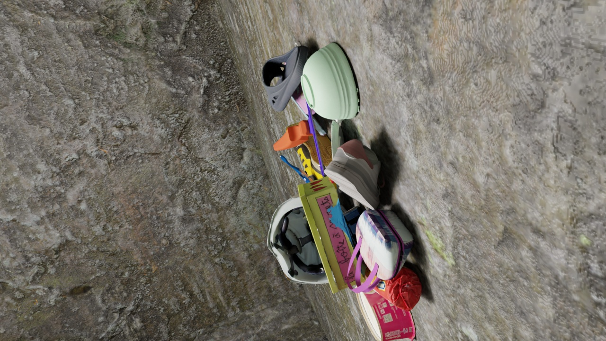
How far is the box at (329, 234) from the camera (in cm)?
92.8
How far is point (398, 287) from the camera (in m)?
0.82
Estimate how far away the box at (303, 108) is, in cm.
113.7
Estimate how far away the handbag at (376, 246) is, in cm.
82.0
